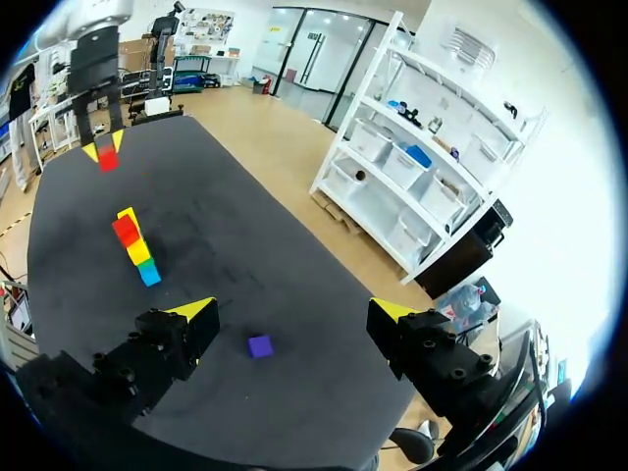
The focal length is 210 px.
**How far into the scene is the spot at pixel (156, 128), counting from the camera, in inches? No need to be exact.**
22 in.

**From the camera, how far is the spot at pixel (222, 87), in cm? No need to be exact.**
298 cm.

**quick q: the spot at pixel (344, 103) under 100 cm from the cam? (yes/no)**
No.

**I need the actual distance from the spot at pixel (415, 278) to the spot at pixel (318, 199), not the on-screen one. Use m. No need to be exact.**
1.07 m.

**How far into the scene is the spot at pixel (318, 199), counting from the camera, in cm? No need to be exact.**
175 cm.

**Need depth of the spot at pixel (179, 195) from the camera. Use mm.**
422 mm.

